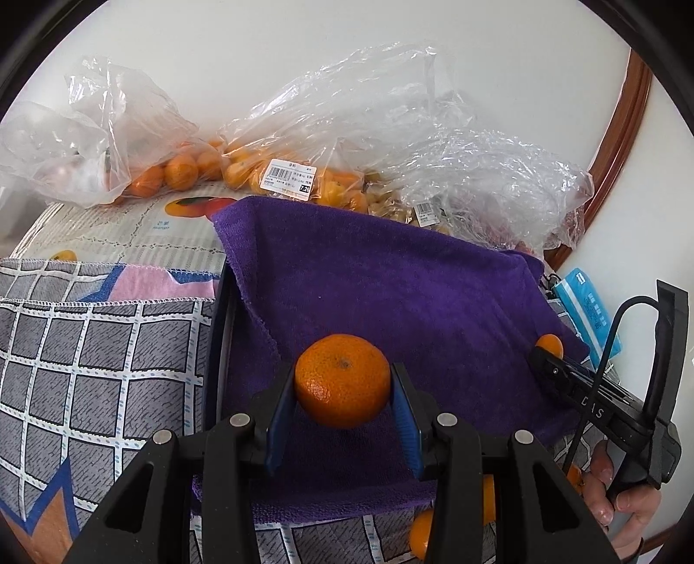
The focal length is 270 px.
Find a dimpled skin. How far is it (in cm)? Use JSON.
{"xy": [341, 375], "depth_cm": 10.0}
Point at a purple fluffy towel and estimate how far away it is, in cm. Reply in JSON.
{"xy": [456, 310], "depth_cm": 22.7}
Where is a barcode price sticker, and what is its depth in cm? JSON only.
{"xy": [290, 179], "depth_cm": 24.9}
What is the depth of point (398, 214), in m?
0.269
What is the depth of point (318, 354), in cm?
10.7
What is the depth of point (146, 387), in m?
0.106
